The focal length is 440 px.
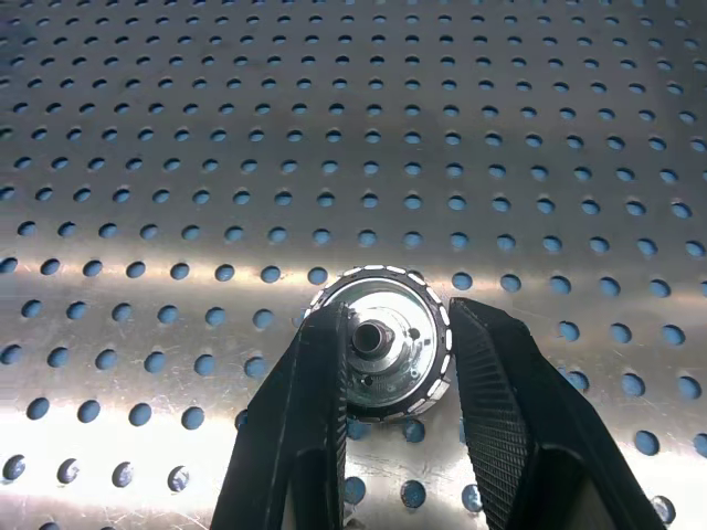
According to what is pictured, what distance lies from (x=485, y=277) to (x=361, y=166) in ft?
0.233

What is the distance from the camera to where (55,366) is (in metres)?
0.152

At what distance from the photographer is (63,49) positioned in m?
0.237

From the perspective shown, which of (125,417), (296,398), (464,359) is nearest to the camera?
(296,398)

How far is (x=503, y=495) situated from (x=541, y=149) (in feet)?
0.537

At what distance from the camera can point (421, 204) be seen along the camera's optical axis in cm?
17.9

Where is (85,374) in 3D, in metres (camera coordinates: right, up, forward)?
(-0.090, -0.039, 0.149)

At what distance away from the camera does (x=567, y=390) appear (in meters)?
0.067

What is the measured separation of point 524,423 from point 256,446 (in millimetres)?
38

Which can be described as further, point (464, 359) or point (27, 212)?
point (27, 212)

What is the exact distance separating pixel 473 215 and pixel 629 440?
93 mm

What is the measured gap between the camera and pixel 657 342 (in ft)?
0.490

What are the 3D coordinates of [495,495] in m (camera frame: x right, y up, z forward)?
(0.025, -0.038, 0.071)

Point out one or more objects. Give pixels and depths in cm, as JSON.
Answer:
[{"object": "small shiny silver metal roller", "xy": [382, 340], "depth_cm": 10.8}]

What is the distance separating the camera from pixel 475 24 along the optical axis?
0.232m

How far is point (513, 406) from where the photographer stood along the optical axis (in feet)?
0.216

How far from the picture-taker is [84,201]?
0.611 ft

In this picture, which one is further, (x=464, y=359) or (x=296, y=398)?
(x=464, y=359)
